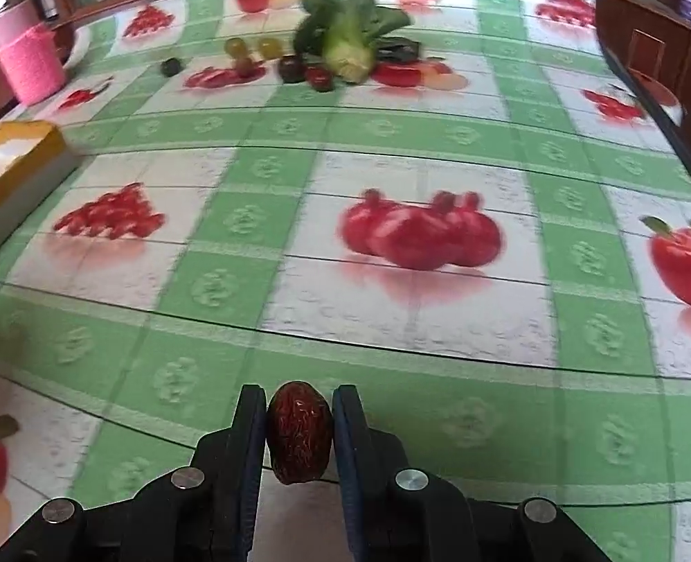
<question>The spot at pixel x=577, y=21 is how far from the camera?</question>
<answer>39.4 centimetres</answer>
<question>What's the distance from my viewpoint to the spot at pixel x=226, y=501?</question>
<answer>7.3 centimetres</answer>
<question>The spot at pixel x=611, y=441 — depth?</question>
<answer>14.4 centimetres</answer>
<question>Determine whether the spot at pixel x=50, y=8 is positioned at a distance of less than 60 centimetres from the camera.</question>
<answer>no</answer>
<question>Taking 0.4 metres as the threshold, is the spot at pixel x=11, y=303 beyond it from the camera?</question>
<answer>no</answer>
